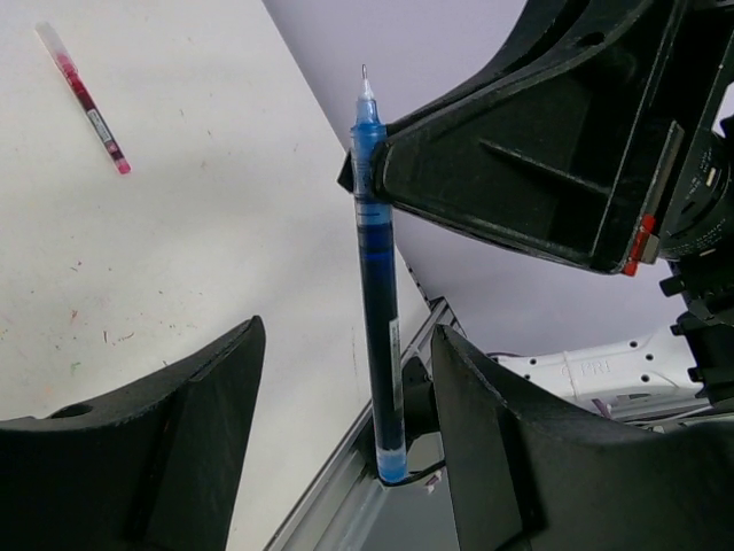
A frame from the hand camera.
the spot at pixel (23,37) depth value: 0.375 m.
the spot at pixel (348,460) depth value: 0.496 m.
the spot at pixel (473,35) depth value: 0.656 m.
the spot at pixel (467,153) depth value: 0.122 m.
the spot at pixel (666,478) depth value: 0.041 m.
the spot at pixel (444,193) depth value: 0.121 m.
